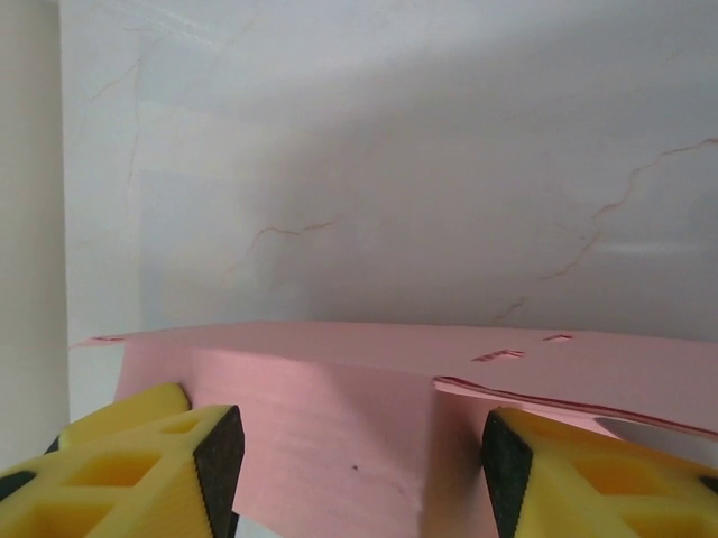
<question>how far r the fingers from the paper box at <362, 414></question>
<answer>About 0.5 centimeters from the paper box at <362, 414>.</answer>
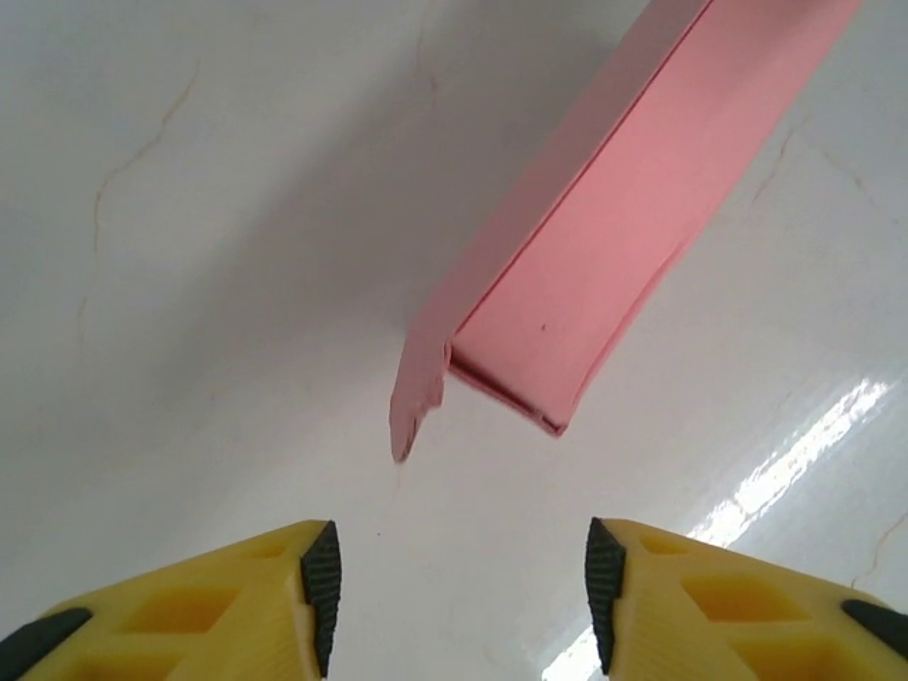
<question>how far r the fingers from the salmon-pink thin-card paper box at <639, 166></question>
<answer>About 9.5 centimeters from the salmon-pink thin-card paper box at <639, 166>.</answer>
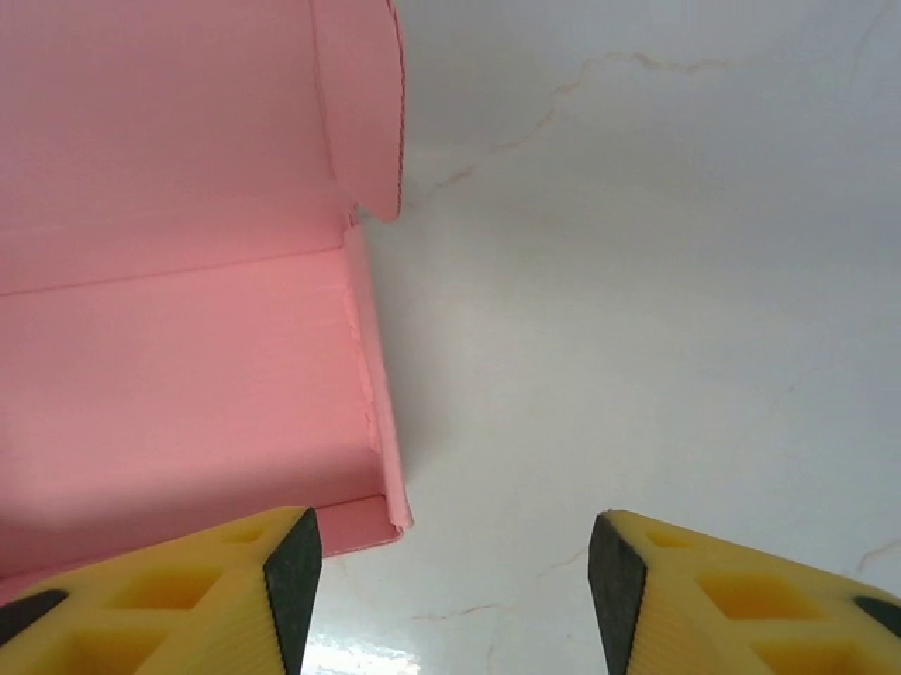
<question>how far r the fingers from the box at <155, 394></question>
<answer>About 15.5 centimeters from the box at <155, 394>.</answer>
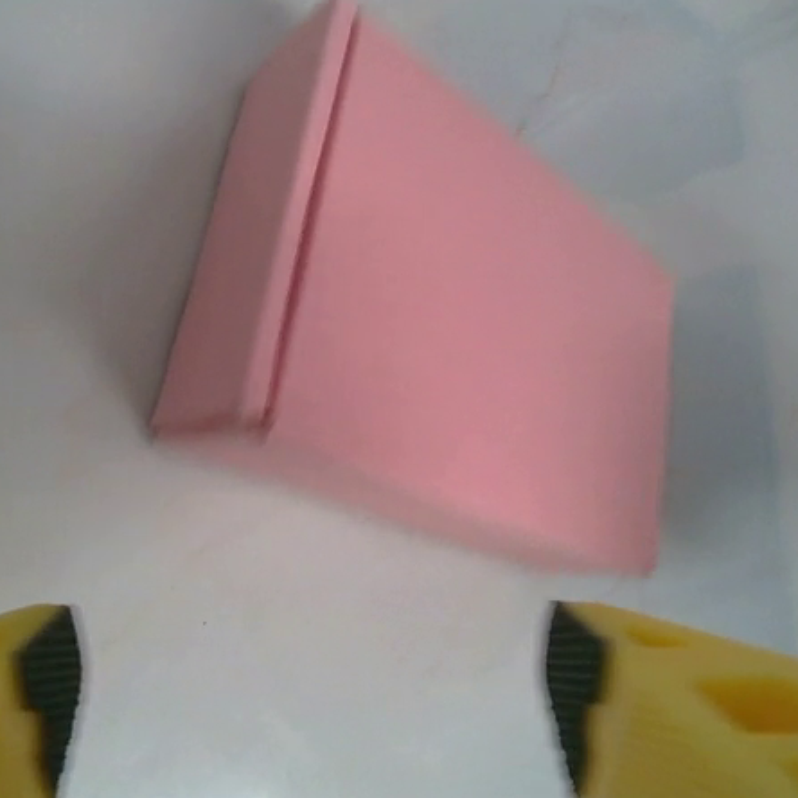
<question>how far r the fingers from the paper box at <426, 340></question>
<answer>About 8.2 centimeters from the paper box at <426, 340>.</answer>
